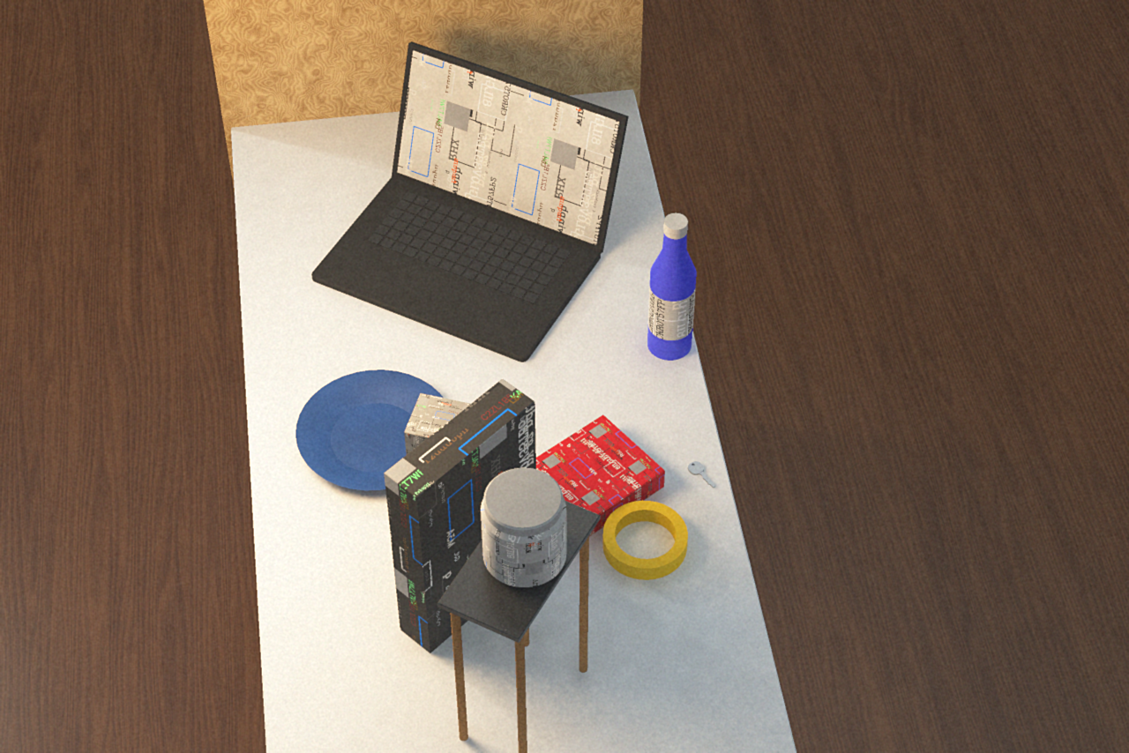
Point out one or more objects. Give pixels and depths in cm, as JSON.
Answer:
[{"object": "box", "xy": [451, 502], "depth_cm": 239.2}, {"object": "key", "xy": [699, 470], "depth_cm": 273.5}]

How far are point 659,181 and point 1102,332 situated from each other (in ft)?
2.949

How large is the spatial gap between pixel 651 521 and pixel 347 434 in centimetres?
41.4

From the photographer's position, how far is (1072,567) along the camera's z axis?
3.577 m

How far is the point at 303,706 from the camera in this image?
8.219ft

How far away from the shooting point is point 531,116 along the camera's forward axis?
2941 millimetres

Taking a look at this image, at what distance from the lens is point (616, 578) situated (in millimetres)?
2626

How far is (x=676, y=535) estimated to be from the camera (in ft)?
8.661

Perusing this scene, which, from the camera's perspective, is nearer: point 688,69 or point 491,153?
point 491,153

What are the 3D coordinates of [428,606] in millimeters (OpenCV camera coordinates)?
(-158, 267, 2484)

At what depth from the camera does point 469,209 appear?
3.039 metres

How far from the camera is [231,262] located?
4.051 m

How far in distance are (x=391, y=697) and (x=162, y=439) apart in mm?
1374

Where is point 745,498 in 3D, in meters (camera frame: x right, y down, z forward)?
(0.311, 0.210, 3.674)

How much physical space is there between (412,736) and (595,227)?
823 mm

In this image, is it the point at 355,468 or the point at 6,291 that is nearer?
the point at 355,468

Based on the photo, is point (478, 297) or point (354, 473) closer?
point (354, 473)

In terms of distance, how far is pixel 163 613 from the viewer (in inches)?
138.49
